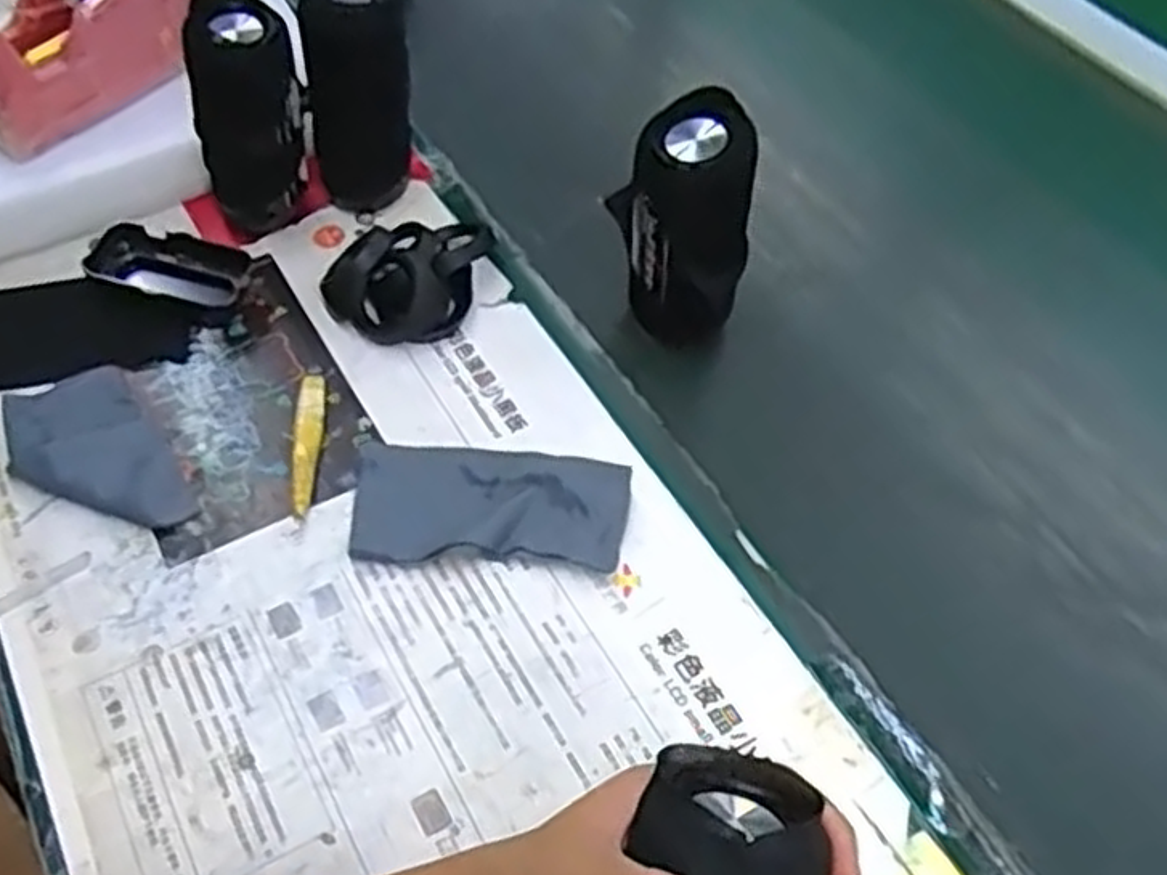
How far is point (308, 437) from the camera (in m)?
0.618
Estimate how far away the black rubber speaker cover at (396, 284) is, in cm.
66.6
